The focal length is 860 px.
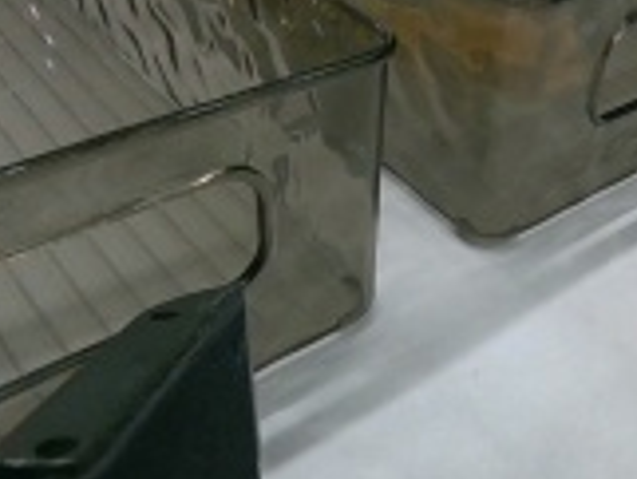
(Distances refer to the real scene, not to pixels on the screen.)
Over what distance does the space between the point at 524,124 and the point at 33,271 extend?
129mm

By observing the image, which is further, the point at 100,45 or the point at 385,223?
the point at 100,45

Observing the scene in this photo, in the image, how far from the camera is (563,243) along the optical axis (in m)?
0.245

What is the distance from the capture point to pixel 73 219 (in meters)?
0.154

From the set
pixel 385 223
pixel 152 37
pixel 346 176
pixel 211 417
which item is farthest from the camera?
pixel 152 37

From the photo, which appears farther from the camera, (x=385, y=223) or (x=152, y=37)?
(x=152, y=37)

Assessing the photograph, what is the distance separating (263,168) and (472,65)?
6.9 cm

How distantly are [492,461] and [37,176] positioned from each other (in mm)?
110

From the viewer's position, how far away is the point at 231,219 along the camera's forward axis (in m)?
0.249

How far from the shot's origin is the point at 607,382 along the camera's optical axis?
0.205 meters

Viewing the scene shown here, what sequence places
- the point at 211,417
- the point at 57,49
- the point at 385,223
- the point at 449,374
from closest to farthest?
1. the point at 211,417
2. the point at 449,374
3. the point at 385,223
4. the point at 57,49

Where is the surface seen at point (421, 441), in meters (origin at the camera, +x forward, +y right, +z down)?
(0.194, 0.024, 0.046)

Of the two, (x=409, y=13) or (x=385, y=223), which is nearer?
(x=409, y=13)

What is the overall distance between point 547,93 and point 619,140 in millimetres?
47

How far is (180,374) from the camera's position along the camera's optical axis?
8.3 cm

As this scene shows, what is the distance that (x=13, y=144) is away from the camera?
0.278m

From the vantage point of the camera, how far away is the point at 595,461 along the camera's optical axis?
187mm

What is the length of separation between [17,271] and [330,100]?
4.09 inches

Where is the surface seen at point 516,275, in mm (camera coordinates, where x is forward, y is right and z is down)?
(235, 55, 10)

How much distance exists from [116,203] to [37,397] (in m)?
0.041

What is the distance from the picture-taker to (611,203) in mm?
258

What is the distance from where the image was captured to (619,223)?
25.1 centimetres

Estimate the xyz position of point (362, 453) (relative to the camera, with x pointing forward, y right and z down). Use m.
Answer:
(0.192, 0.010, 0.048)
